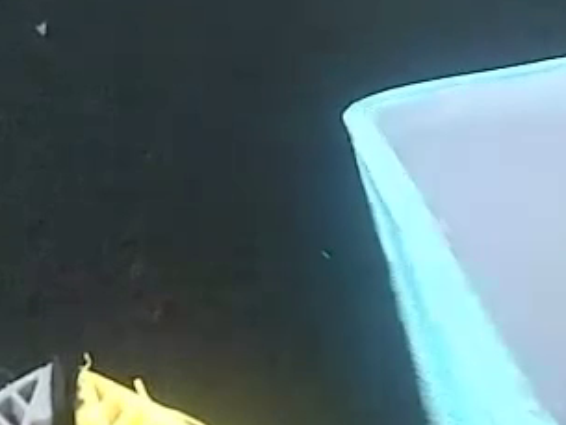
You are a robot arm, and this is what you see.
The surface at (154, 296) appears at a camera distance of 27.5cm.
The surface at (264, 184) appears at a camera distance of 32.1cm.
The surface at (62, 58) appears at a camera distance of 38.2cm.
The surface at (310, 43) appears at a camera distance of 39.9cm.
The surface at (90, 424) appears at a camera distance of 11.6cm.
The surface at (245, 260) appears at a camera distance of 29.1cm.
